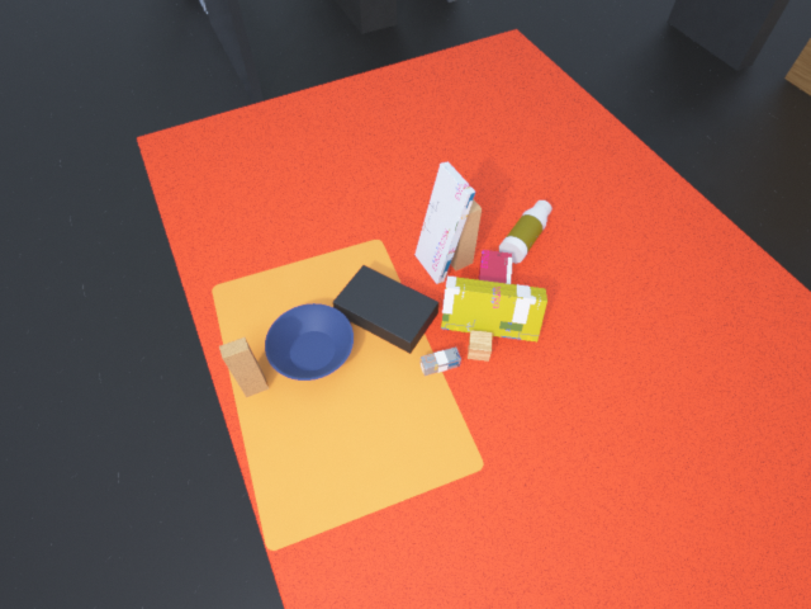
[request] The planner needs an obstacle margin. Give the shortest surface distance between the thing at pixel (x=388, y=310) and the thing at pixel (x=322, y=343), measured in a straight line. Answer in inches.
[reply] 0.3 inches
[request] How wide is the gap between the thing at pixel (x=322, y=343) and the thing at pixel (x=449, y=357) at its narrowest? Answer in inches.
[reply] 4.0 inches
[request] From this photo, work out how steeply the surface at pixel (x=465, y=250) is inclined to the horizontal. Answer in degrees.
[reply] 90°
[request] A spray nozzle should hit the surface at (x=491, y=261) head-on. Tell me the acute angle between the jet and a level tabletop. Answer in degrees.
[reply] 90°
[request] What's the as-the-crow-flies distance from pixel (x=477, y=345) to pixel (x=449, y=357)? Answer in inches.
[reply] 1.8 inches
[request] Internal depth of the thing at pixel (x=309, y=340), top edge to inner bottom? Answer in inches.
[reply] 1.2 inches
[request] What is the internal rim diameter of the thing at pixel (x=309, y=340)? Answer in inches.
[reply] 4.9 inches
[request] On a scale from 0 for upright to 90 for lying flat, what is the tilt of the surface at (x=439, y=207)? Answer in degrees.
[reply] 12°
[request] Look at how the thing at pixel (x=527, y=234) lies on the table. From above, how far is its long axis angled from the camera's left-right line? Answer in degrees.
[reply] 56°
